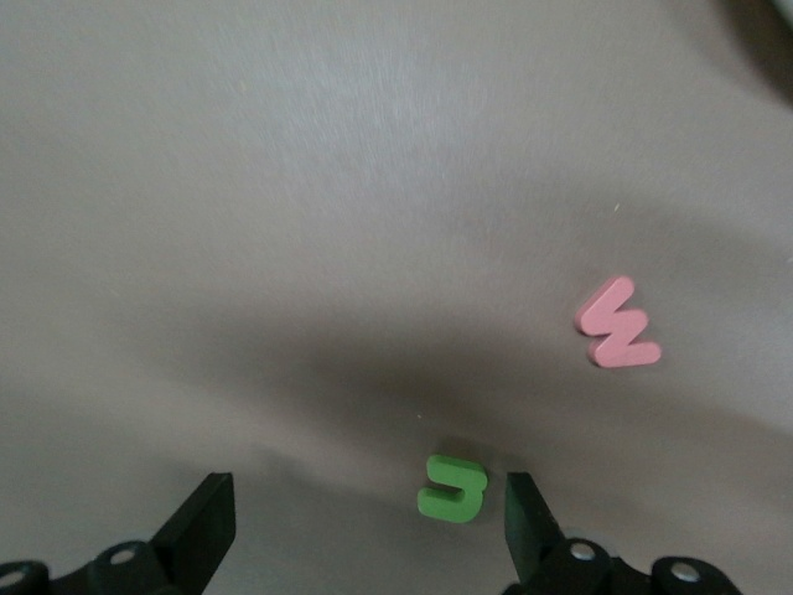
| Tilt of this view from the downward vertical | 7° |
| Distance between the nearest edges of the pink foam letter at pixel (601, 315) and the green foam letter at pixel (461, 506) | 5.9 cm |
